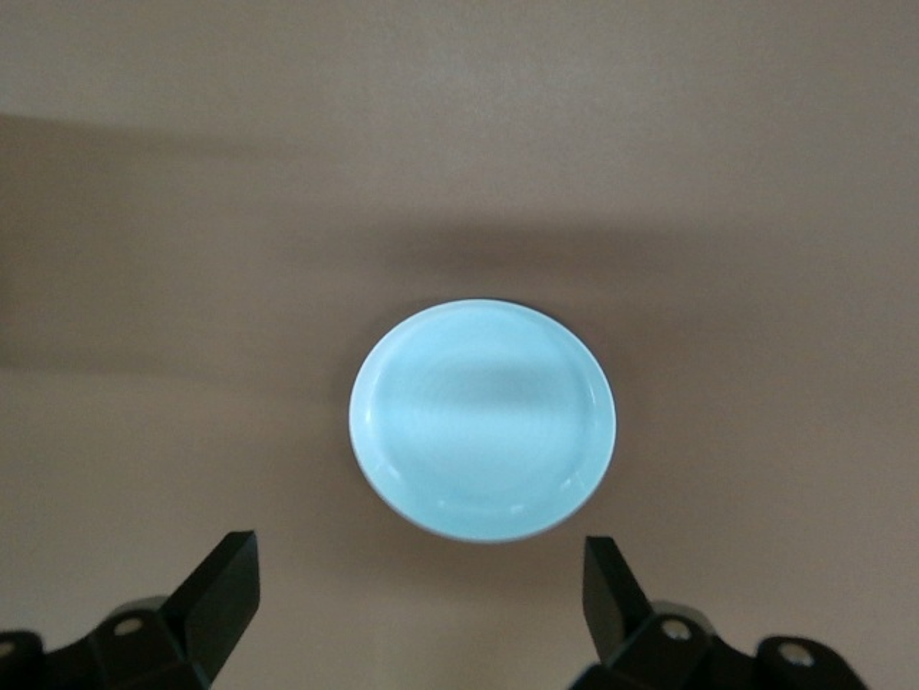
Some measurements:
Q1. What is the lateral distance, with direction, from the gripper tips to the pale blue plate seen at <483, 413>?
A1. 0.027 m right

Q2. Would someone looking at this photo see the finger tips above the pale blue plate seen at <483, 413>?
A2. no

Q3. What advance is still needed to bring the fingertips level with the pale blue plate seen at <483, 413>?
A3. roughly 0.225 m

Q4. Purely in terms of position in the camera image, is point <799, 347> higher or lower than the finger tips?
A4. higher

